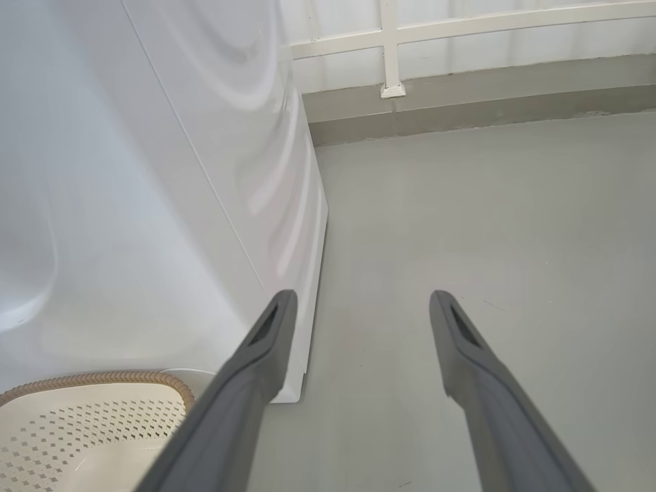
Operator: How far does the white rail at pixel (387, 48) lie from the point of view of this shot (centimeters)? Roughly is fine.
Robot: 87 centimeters
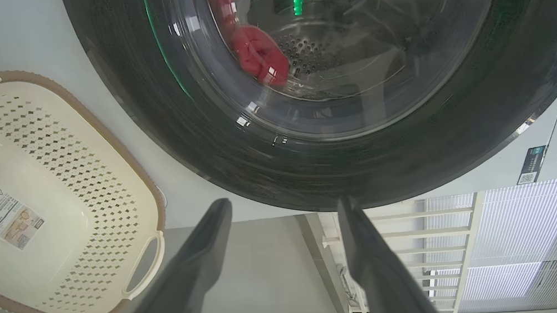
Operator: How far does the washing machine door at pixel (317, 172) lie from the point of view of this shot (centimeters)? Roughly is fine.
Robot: 35 centimeters
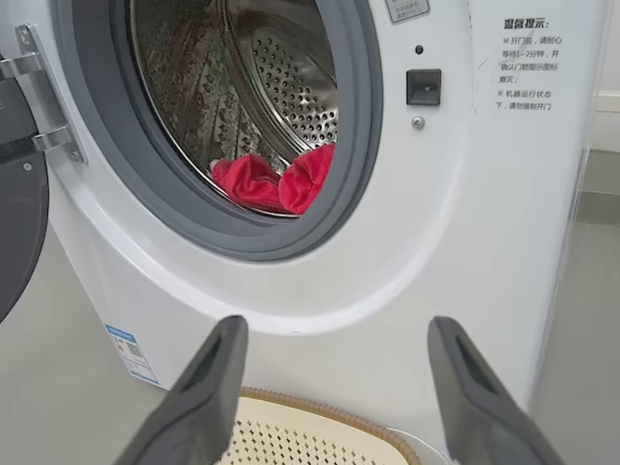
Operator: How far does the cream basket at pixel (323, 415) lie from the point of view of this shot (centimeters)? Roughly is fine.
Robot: 49 centimeters
